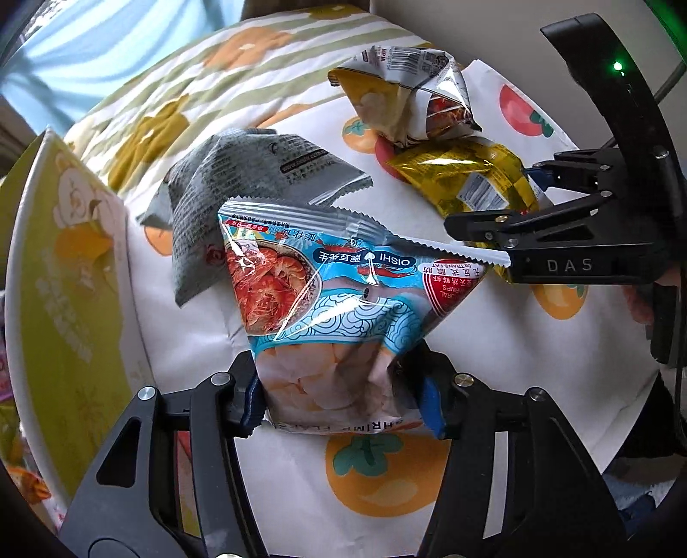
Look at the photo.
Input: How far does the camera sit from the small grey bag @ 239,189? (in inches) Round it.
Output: Looks like 4 inches.
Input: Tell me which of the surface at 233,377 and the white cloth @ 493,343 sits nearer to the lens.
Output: It's the surface at 233,377.
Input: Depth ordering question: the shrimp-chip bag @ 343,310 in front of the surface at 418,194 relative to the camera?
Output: yep
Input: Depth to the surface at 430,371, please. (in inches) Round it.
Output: About 3 inches from the camera.
